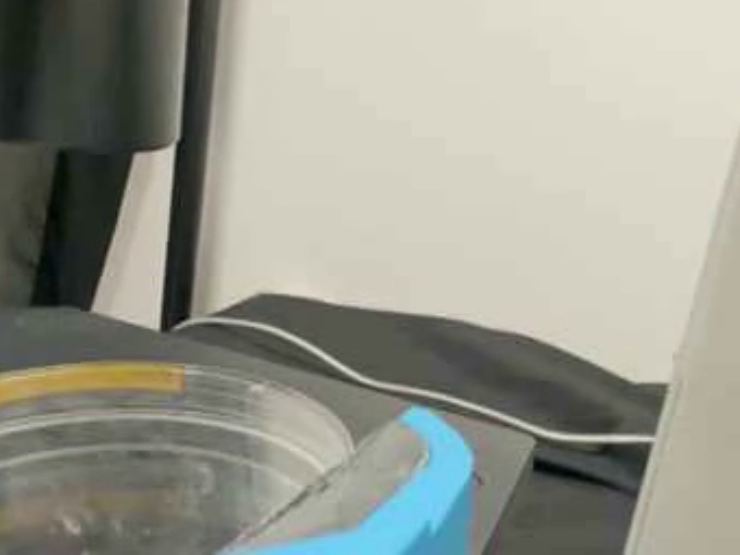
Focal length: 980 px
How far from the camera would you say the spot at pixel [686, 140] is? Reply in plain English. Depth: 30 inches.
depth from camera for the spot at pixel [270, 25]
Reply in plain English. 34 inches.
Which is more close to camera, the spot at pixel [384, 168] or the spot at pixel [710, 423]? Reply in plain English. Should be the spot at pixel [710, 423].
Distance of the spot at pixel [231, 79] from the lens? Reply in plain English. Estimated at 34 inches.
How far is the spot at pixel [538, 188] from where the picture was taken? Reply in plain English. It's roughly 32 inches from the lens.
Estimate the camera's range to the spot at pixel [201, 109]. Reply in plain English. It's about 34 inches away.
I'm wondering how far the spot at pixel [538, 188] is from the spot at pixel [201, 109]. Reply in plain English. Estimated: 12 inches.
